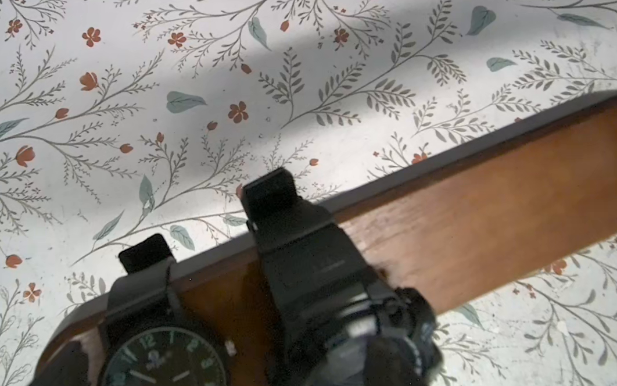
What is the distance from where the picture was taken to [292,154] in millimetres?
301

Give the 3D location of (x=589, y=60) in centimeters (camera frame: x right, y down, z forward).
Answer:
(21.7, -10.3, 36.1)

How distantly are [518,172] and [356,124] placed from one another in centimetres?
17.2

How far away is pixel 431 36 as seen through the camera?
34.1 centimetres

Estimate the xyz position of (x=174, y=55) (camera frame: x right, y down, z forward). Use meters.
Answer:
(-0.110, -0.106, 0.297)

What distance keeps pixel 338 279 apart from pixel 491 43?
0.300m

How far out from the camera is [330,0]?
33.1 cm

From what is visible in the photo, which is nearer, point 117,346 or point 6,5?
point 117,346

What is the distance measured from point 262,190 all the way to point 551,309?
0.838 feet

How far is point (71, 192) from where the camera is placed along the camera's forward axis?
0.264 m

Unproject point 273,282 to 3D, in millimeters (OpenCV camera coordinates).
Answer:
(-11, 24, 121)

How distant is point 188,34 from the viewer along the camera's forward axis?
302mm

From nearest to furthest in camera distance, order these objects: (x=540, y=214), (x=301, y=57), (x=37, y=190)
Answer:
(x=540, y=214) < (x=37, y=190) < (x=301, y=57)

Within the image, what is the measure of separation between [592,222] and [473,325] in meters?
0.160

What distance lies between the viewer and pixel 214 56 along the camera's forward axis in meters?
0.303

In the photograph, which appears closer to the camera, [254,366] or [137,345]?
[137,345]

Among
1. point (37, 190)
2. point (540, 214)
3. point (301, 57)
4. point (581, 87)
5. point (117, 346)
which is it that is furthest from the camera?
point (581, 87)

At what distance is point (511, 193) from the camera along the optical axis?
0.497 ft

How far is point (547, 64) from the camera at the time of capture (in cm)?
35.4

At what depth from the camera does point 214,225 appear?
0.923 feet

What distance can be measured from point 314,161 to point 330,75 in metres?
0.069

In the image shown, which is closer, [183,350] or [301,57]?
[183,350]
